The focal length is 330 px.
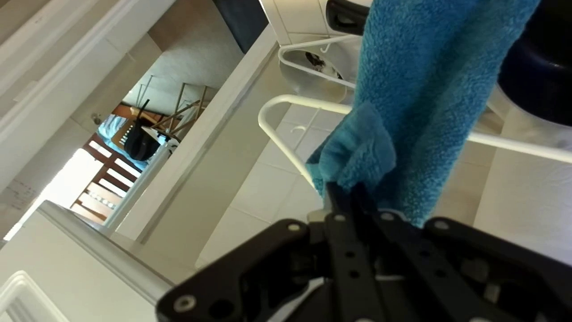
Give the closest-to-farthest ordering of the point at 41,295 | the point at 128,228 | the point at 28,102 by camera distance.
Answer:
the point at 41,295 < the point at 128,228 < the point at 28,102

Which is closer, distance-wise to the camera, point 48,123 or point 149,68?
point 48,123

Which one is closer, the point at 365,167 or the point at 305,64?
the point at 365,167

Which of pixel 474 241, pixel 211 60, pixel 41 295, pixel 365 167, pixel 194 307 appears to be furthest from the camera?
pixel 211 60

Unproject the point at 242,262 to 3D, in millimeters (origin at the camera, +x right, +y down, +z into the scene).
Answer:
(-14, 30, 101)

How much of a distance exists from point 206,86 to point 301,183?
3267 millimetres

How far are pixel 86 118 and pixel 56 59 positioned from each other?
171.5 centimetres

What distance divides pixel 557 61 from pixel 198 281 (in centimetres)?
47.5

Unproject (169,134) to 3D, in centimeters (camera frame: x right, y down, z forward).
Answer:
(-128.8, -30.8, 354.7)

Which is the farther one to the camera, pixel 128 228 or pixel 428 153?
pixel 128 228

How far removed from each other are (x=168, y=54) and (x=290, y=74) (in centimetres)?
322.8

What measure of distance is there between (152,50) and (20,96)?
227.0 centimetres

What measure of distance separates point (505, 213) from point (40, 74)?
67.79 inches

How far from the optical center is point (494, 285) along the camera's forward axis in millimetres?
105

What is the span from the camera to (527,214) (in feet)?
1.116

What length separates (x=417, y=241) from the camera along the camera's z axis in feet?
0.341

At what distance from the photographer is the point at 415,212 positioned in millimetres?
162

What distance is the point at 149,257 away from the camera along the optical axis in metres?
0.361

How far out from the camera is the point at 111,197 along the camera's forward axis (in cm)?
494.5

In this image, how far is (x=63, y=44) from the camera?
58.66 inches

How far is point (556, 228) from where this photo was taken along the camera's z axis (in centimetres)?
31.7

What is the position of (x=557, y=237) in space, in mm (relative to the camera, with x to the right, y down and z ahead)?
(256, 71, 312)

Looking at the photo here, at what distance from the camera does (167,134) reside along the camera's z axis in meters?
3.561
